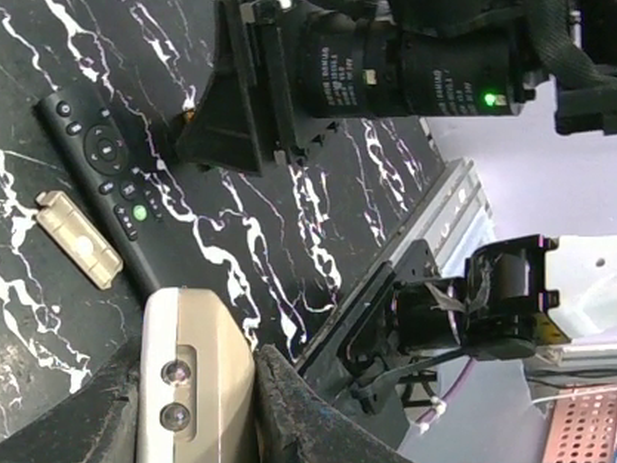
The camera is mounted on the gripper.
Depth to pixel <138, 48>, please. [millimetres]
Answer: It's roughly 407mm from the lens.
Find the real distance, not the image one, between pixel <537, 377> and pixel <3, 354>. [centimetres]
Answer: 74.7cm
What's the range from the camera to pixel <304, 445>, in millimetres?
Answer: About 85mm.
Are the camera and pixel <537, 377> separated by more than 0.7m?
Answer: yes
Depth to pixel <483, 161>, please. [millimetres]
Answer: Roughly 815mm from the viewpoint.
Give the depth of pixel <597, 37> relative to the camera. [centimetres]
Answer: Approximately 28.9cm.
